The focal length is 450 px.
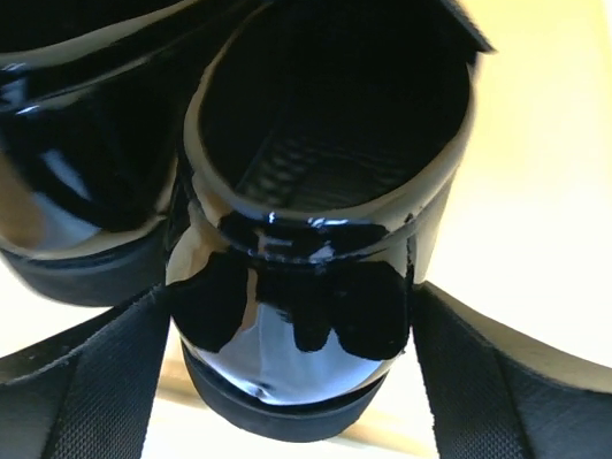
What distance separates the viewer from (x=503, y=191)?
0.882 ft

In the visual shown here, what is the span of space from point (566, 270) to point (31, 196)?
0.849 feet

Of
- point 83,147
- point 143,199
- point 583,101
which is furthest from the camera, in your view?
point 583,101

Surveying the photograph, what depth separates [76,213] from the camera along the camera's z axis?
0.434ft

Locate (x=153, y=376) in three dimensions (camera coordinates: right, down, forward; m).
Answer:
(-0.045, 0.043, 0.130)

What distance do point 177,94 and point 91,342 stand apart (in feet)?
0.252

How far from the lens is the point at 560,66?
305 millimetres

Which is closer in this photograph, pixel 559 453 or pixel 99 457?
pixel 559 453

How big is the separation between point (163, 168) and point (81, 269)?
47 millimetres

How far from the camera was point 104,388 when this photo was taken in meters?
0.097

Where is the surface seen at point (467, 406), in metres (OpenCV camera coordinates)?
(0.036, 0.040, 0.101)

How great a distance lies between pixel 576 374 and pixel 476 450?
0.110 feet

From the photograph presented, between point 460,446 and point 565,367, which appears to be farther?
point 460,446

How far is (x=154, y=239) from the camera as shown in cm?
15.7

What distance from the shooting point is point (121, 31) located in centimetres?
11.5

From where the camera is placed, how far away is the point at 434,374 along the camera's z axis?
0.412ft

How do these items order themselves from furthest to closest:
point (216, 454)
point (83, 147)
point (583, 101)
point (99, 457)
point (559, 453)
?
point (583, 101), point (216, 454), point (83, 147), point (99, 457), point (559, 453)

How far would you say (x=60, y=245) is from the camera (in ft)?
0.462

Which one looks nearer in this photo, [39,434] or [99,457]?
[39,434]

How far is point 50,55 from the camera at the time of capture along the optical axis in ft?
0.338

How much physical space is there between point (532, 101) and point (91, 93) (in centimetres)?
27.2

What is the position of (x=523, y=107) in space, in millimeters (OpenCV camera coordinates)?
(138, -77, 289)

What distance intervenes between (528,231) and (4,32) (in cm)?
26.0
